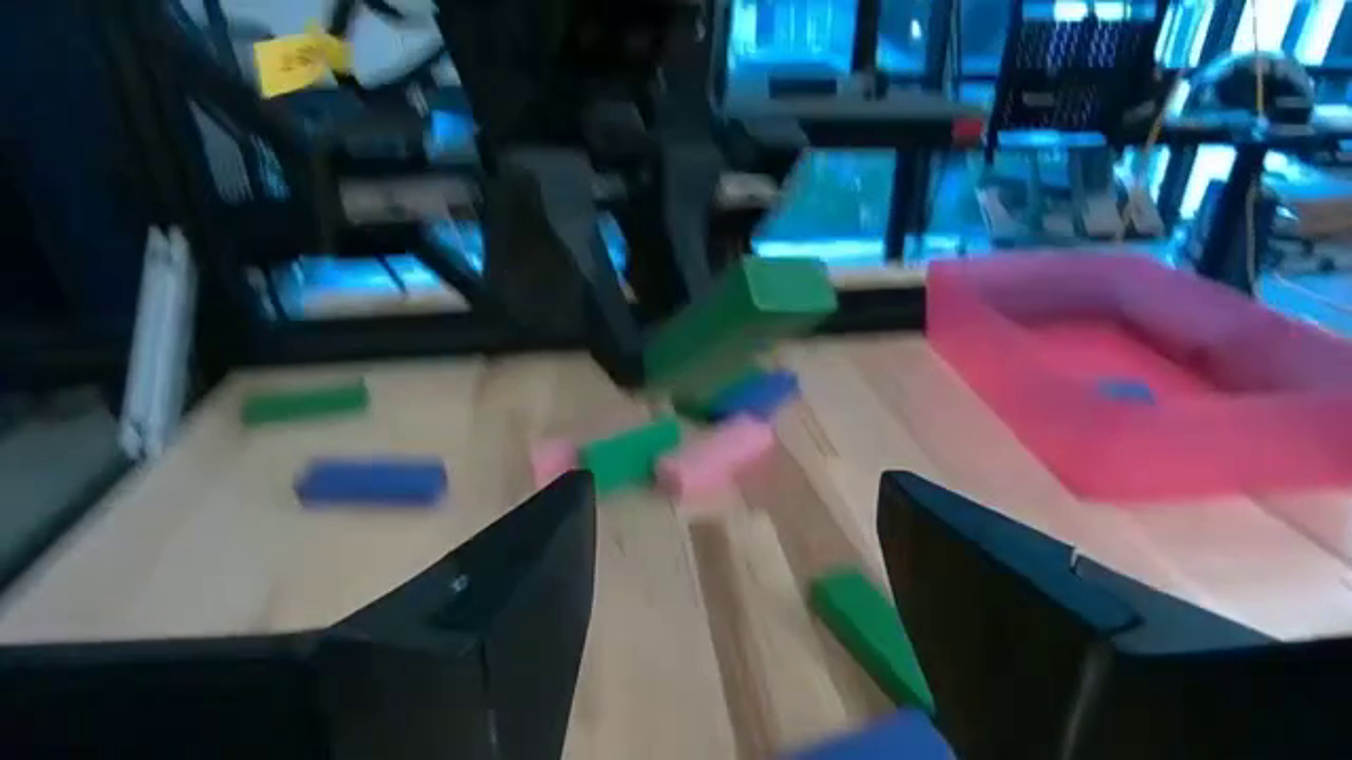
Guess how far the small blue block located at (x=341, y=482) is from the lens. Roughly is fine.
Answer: 14 inches.
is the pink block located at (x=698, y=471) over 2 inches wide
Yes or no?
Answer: No.
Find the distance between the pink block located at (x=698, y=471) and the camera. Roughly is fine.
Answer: 15 inches.
